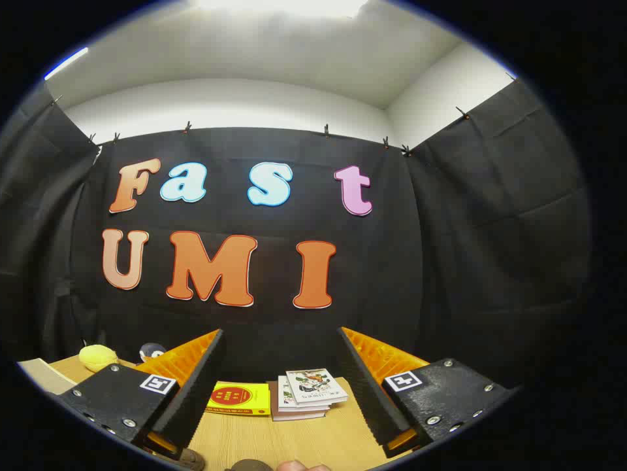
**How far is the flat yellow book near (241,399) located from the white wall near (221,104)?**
Estimated: 77.8 in.

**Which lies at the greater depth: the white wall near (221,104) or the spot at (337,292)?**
The white wall near (221,104) is further.

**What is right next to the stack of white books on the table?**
A flat yellow book or box with a red design is next to the white books.

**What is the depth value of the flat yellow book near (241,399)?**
Roughly 16.7 in.

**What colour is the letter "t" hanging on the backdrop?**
The letter "t" is pink.

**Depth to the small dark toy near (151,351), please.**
It's 17.2 in away.

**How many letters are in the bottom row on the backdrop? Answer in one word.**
Three

